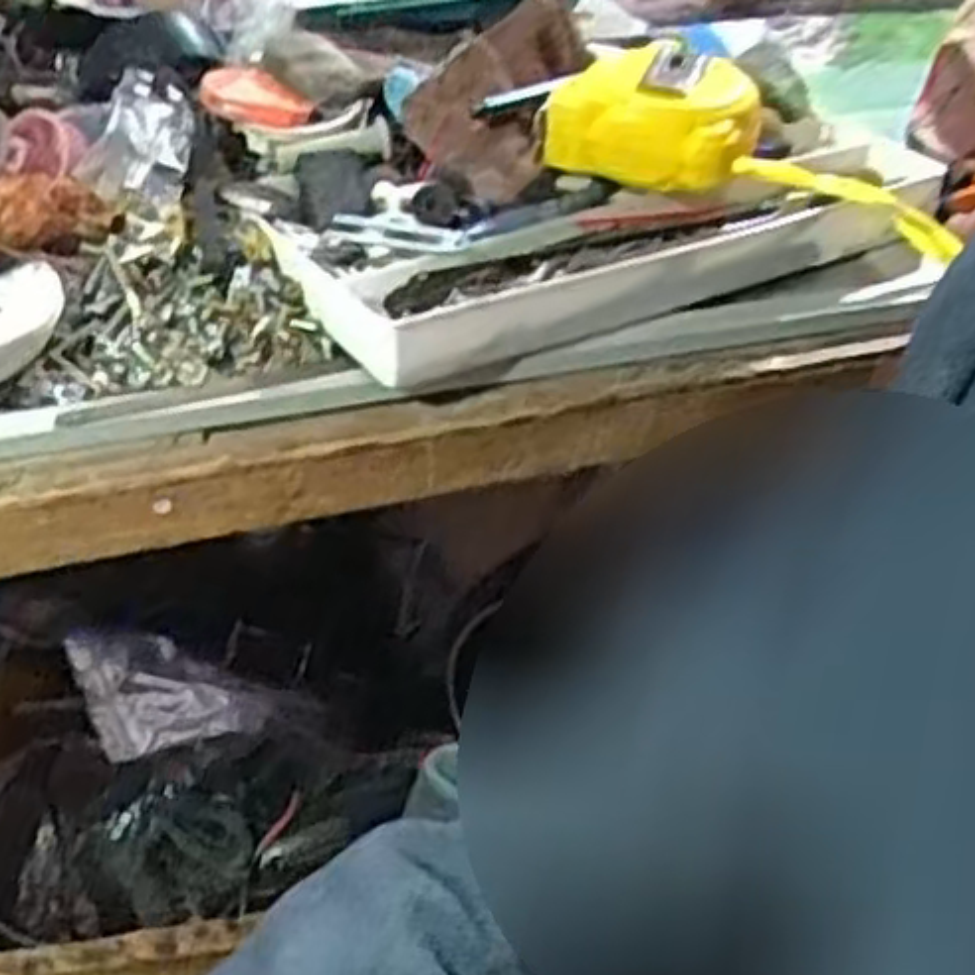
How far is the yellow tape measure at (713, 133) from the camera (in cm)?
55.5
